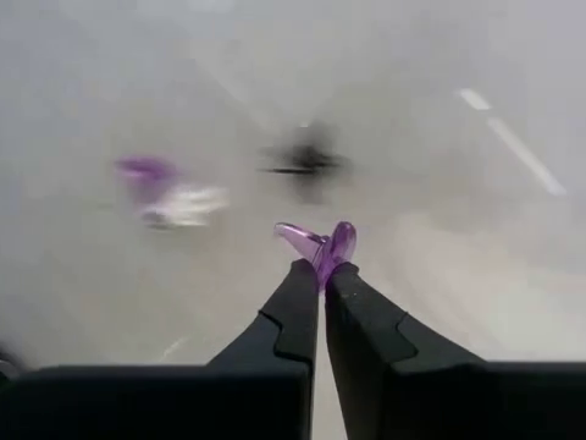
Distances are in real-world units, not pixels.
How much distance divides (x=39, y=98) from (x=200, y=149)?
3.18 inches

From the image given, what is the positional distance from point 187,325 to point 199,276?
0.092 ft

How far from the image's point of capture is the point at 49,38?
0.17 metres

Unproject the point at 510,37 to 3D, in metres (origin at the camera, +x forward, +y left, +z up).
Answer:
(0.148, -0.082, 0.068)

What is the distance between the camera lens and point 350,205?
0.17 metres

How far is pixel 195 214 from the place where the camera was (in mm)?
178

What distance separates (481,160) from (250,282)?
4.46 inches

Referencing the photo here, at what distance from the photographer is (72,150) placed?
18.5 cm

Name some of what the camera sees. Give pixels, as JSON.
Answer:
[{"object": "purple trinket", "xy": [321, 242]}]

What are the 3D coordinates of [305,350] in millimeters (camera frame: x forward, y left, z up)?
(63, -2, -20)

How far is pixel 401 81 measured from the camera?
15.7cm

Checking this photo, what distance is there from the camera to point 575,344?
173 mm

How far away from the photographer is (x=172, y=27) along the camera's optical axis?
0.541ft

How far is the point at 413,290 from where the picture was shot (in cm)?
17.7

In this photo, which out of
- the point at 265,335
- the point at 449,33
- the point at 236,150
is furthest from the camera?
the point at 236,150

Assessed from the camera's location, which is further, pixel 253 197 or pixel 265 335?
pixel 253 197

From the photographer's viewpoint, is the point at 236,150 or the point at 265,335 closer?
the point at 265,335

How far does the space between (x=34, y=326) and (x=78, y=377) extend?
22.2 cm
